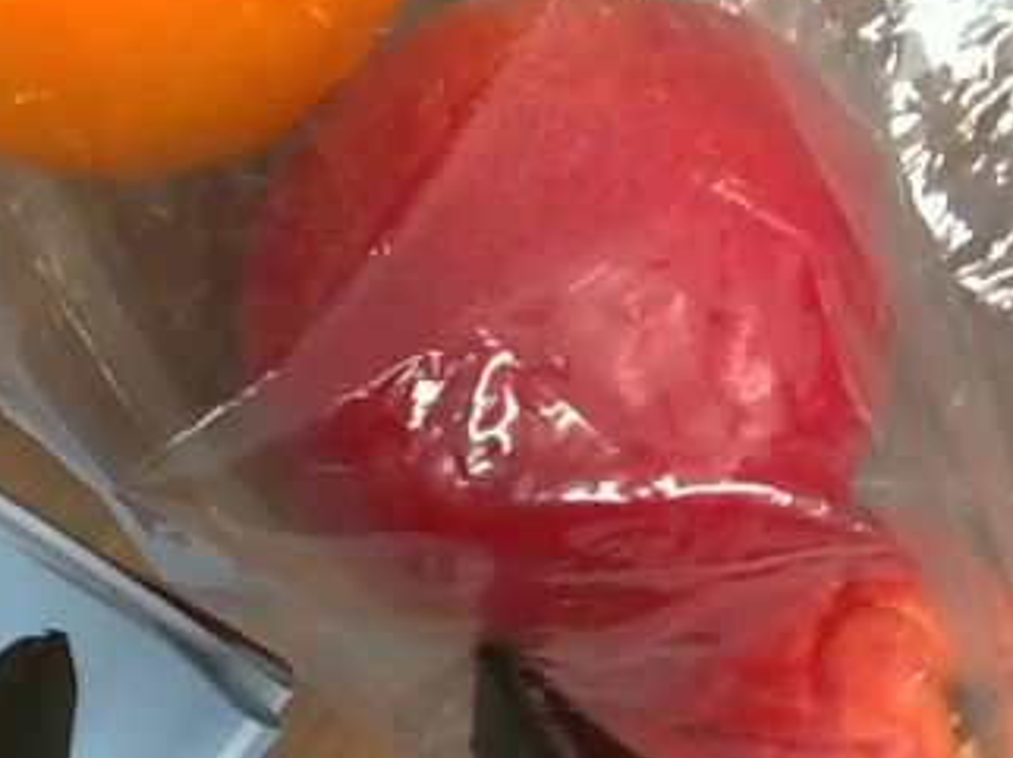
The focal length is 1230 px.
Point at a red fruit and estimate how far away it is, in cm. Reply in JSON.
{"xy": [564, 306], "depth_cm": 12.5}
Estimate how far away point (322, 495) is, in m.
0.136
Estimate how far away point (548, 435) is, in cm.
12.6
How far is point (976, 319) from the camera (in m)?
0.188
